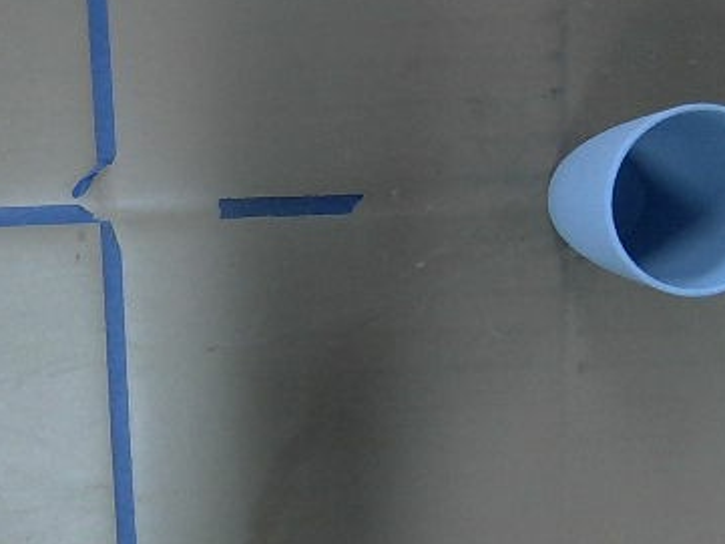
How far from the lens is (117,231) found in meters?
0.47

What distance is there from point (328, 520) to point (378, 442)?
0.169 feet

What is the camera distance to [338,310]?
0.49 metres

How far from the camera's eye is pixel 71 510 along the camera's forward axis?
1.601 ft

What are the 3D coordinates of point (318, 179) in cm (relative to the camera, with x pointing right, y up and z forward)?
(-2.3, 4.8, 48.3)

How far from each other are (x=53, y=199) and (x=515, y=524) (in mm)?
305

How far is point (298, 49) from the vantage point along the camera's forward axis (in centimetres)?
47.4

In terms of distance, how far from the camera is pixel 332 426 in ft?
1.64

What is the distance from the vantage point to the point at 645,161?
502 millimetres

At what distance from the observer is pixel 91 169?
0.47 metres

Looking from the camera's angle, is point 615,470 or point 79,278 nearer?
point 79,278

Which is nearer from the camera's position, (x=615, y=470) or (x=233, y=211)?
(x=233, y=211)

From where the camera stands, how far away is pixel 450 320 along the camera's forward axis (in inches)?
19.75

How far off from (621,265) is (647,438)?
0.14 m

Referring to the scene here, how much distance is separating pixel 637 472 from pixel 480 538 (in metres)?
0.09

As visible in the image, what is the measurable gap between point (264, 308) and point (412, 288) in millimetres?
79

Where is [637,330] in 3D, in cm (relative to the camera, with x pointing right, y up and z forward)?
(14.7, -3.1, 51.5)

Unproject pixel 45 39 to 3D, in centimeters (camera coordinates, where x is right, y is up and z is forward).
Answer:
(-16.0, 11.8, 45.7)

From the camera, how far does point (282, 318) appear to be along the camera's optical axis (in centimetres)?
49.0

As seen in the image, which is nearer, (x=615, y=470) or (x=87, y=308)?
(x=87, y=308)

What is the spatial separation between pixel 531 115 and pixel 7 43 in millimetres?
271
